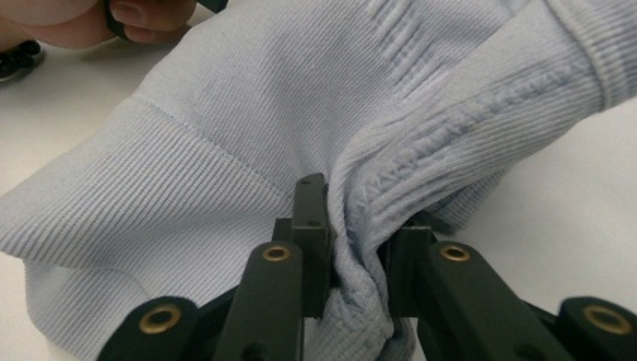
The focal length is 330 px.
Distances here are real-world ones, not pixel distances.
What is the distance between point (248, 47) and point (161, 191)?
4.8cm

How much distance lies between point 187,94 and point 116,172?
1.13 inches

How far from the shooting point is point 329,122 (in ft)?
0.338

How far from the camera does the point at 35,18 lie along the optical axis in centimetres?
14.1

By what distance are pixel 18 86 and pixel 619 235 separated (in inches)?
11.69

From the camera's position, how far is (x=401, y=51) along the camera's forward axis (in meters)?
0.096

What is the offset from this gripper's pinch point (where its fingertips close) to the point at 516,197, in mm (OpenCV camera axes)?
(61, 0, 2)

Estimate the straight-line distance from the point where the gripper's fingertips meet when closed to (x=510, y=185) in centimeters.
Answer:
6.1

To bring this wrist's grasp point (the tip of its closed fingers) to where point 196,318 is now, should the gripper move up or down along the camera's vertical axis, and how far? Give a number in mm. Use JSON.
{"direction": "down", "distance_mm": 17}

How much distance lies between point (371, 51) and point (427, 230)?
0.055 meters

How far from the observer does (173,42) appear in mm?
196

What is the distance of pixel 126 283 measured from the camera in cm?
9.5

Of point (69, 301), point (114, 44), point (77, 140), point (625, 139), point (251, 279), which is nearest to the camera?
point (251, 279)

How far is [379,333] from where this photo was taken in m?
0.076

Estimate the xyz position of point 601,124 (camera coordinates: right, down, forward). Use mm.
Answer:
(110, -22, 126)

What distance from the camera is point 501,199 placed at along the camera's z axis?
0.370 ft

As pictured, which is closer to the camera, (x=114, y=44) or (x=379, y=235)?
(x=379, y=235)

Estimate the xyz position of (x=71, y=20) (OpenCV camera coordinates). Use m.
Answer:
(-0.114, -0.074, 0.150)

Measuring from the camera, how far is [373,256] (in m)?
0.079

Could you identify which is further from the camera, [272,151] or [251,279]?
[272,151]

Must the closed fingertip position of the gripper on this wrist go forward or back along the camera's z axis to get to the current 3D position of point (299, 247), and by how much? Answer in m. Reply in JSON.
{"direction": "back", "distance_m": 0.038}

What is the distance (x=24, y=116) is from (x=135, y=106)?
13.6cm

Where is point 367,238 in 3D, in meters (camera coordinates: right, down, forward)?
(0.012, 0.014, 0.079)

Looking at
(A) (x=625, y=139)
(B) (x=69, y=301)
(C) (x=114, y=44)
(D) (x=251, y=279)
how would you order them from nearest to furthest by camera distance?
(D) (x=251, y=279)
(B) (x=69, y=301)
(A) (x=625, y=139)
(C) (x=114, y=44)

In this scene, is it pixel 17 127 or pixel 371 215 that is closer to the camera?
pixel 371 215

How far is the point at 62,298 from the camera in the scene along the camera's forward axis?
92 millimetres
